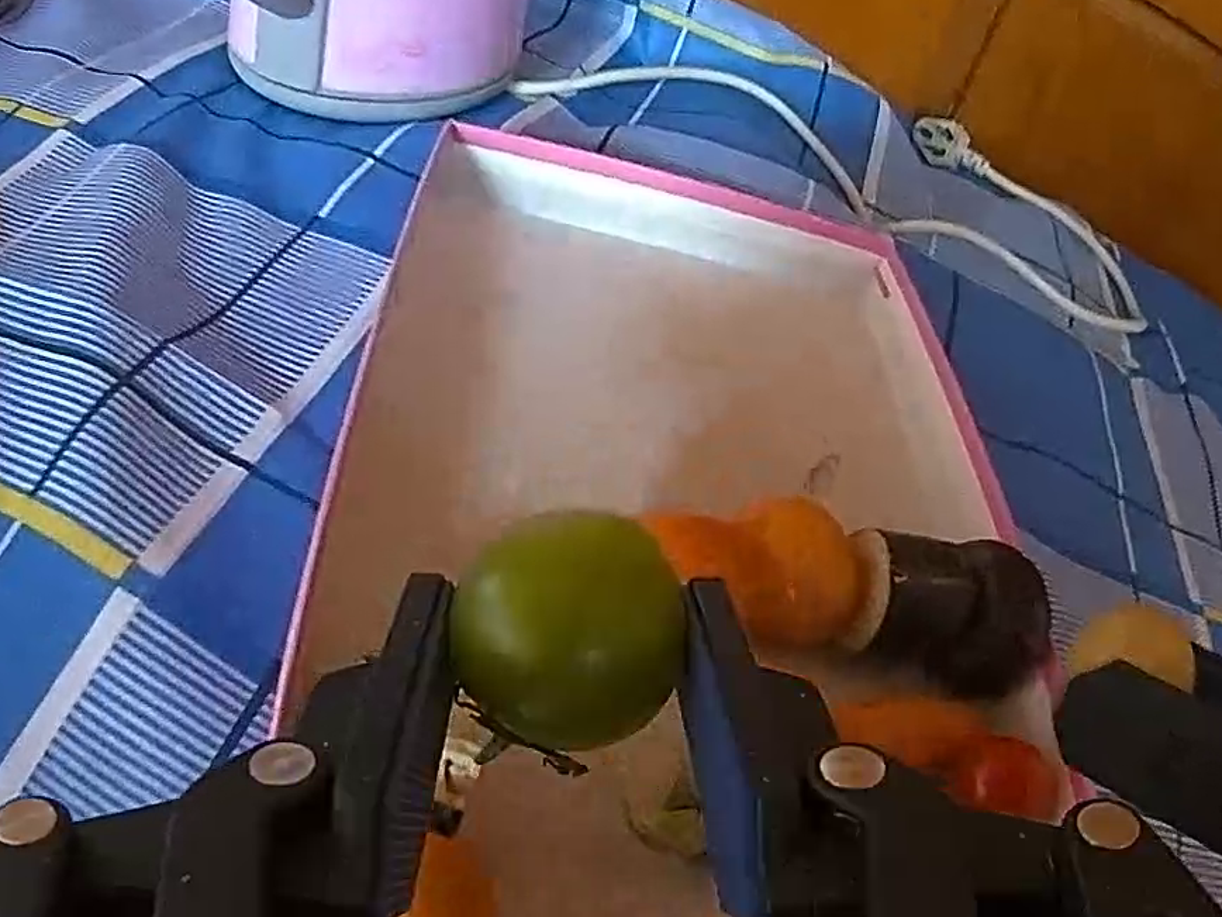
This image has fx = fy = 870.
How wide is the green tomato at pixel (565,613) where the fingers would close on it in metres? No need to be exact.
Answer: 0.03 metres
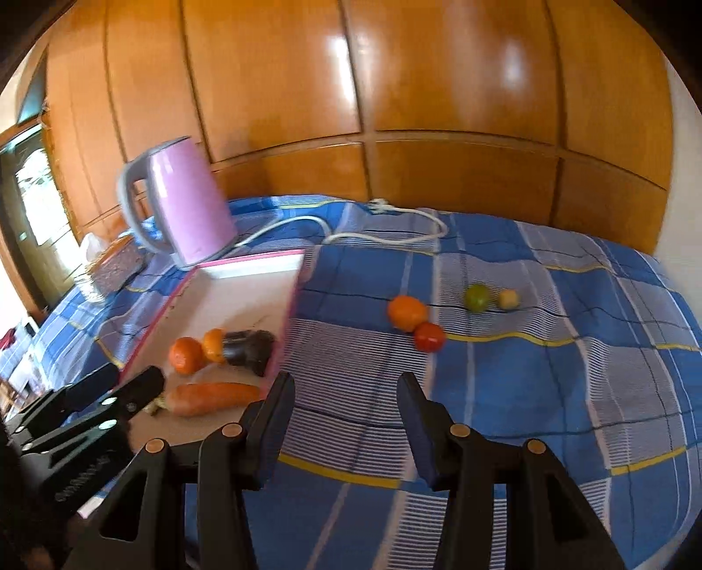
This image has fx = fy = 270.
How wide is the red tomato at pixel (430,337) where the fingers would close on it?
[A] 0.03 metres
[B] 0.05 metres
Answer: A
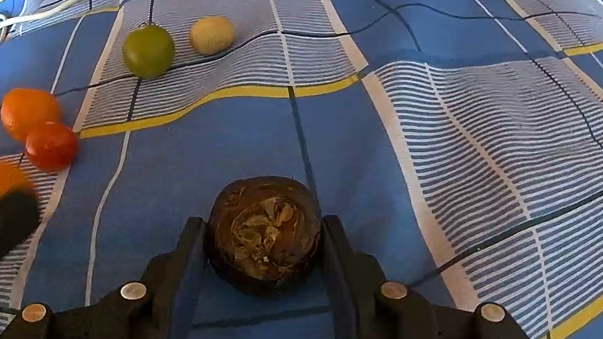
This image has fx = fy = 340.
How wide is the dark brown fruit at pixel (264,229) where the fingers would close on it?
[A] 0.02 metres
[B] 0.04 metres
Answer: B
